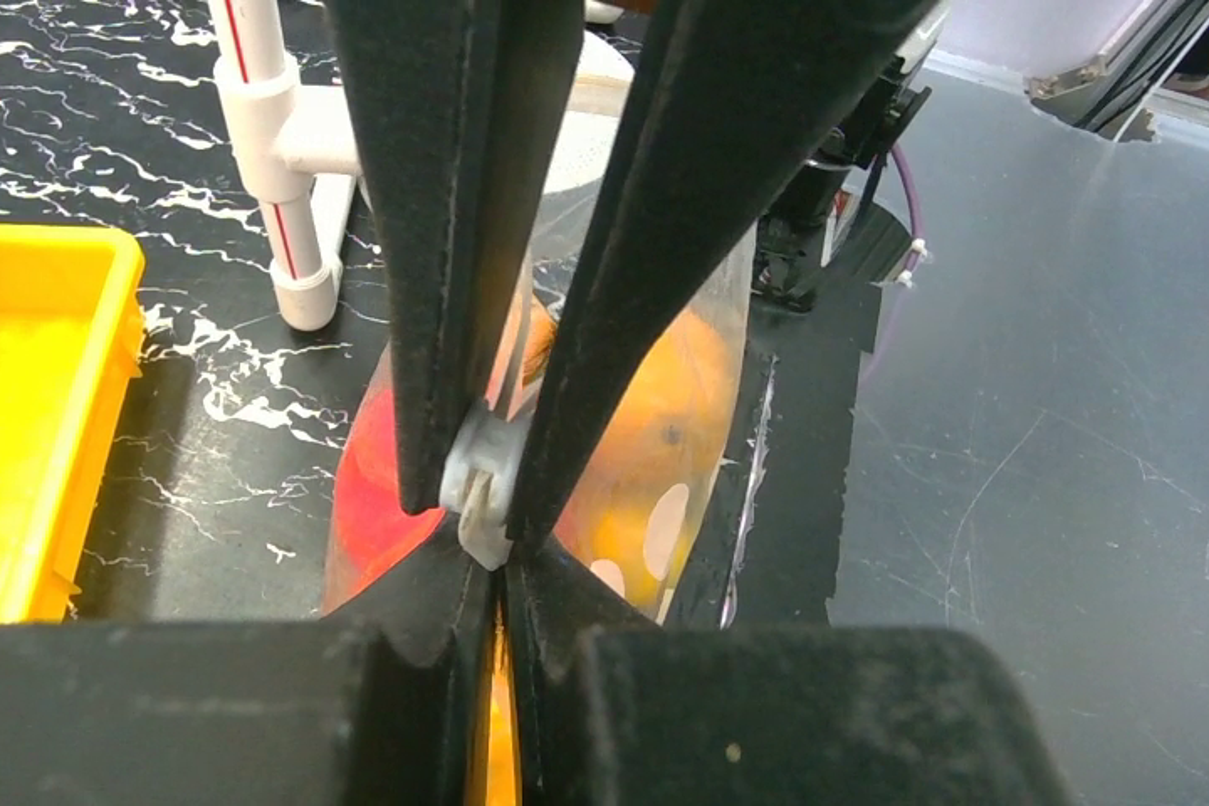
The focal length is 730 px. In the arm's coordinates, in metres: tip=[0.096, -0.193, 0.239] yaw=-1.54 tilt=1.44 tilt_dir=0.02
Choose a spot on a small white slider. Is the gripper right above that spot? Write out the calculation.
Small white slider: pixel (482, 487)
Going straight down, the gripper lands at: (497, 496)
Error right in the picture: about -0.008 m
Error up in the picture: about -0.025 m
Picture right, in the arm's axes = (cos(yaw), sin(yaw)) = (cos(-1.54), sin(-1.54)) = (0.031, -1.000)
Picture up, in the arm's axes = (-sin(yaw), cos(yaw)) = (1.000, 0.031)
Move = error right * picture right + error up * picture up = -0.008 * (0.031, -1.000) + (-0.025) * (1.000, 0.031) = (-0.025, 0.007) m
Target = tip + move = (0.096, -0.193) + (-0.025, 0.007) = (0.071, -0.186) m
Length of the move = sqrt((-0.025)^2 + 0.007^2) = 0.026 m
Lined up (within 0.02 m)? 0.026 >= 0.02, so no
